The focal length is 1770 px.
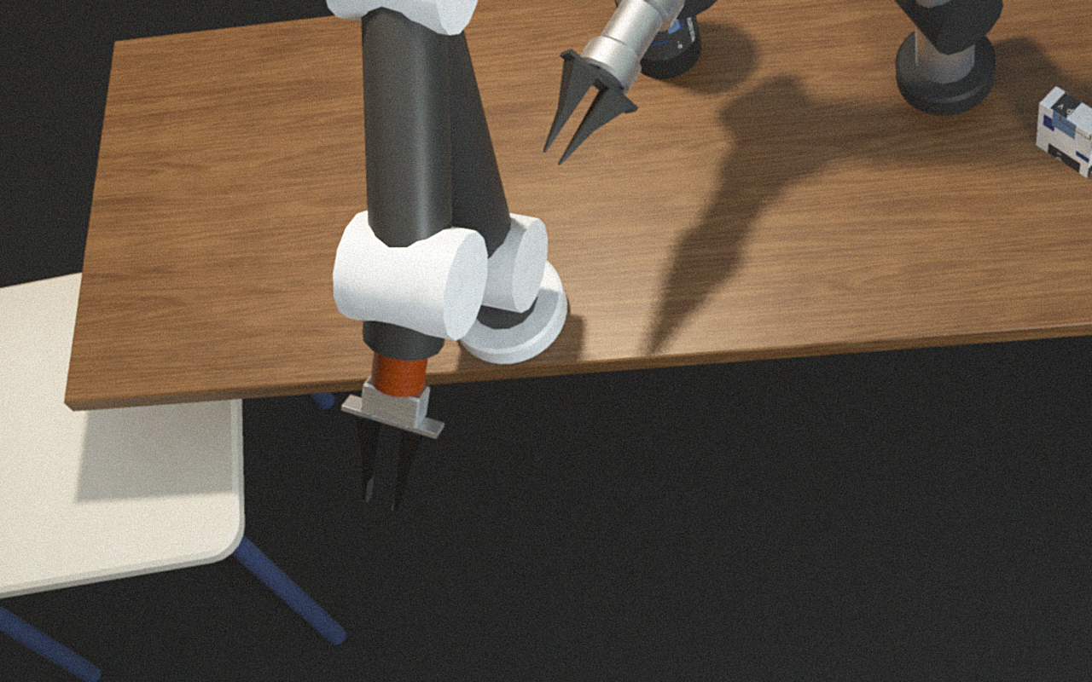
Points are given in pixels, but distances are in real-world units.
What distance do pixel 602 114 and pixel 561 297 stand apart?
0.264 m

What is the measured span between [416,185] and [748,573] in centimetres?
109.7

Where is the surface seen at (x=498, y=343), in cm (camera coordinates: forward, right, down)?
(198.7, -5.3, 0.2)

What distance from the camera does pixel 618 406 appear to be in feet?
8.708

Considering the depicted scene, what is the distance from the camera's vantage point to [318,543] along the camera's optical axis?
2.658m

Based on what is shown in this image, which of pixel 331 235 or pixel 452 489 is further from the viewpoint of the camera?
pixel 452 489

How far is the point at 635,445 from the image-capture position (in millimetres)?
2621

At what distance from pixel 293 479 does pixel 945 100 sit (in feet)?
3.931

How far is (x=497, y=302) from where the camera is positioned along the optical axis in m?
1.888

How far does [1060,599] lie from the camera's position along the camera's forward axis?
2.397m

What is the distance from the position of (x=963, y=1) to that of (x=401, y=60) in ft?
2.130

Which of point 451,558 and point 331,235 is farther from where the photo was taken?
point 451,558

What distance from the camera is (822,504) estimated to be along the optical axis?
2.523 metres

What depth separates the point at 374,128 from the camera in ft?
5.229

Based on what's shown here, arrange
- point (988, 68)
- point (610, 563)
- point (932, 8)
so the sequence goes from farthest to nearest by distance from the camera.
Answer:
1. point (610, 563)
2. point (988, 68)
3. point (932, 8)

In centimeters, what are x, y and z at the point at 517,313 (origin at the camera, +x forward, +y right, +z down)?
(197.0, -3.2, -3.1)

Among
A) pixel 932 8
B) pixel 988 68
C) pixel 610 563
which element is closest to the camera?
pixel 932 8

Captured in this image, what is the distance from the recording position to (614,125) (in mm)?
2122

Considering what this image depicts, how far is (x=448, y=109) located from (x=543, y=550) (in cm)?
110.4

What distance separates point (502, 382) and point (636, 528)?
1.061 ft

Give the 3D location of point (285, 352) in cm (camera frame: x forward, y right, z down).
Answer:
(207.9, -30.6, 1.4)

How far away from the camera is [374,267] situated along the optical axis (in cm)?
160.9
